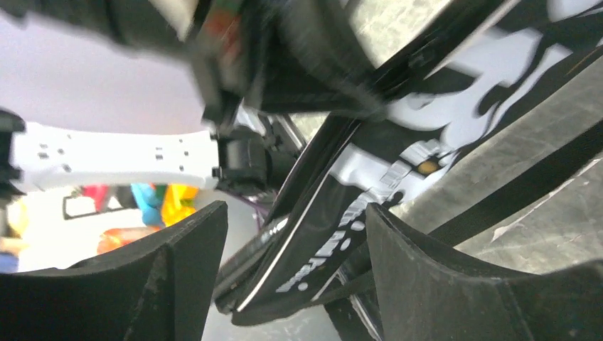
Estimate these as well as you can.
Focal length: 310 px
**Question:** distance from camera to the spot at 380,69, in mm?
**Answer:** 164 mm.

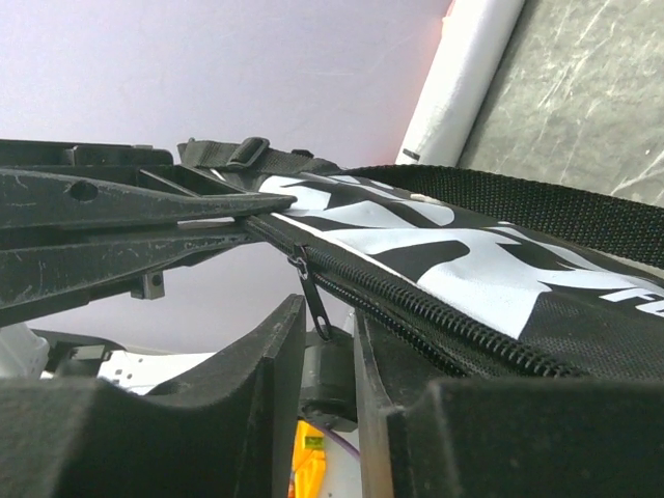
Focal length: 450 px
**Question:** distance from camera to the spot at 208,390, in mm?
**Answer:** 70 mm.

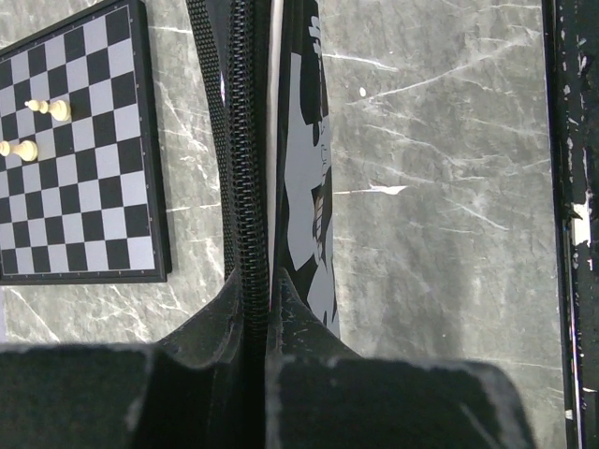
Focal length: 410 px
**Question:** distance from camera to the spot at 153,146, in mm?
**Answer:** 427 mm.

